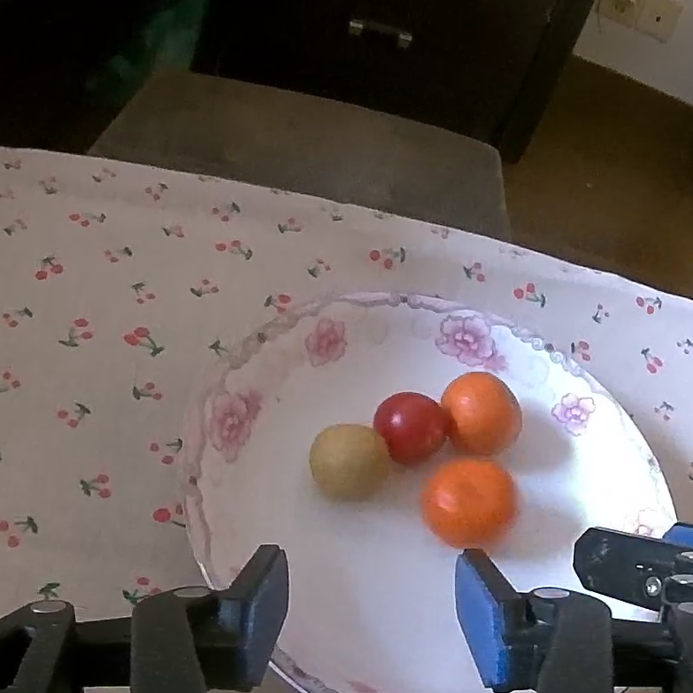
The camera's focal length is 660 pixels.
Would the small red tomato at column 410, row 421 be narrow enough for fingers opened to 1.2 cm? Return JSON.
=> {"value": false}
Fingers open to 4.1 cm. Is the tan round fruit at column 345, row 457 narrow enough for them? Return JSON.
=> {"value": true}
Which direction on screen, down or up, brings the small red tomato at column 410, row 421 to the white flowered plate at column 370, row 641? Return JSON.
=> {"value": "down"}
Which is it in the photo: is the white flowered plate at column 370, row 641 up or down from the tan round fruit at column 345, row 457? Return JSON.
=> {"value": "down"}
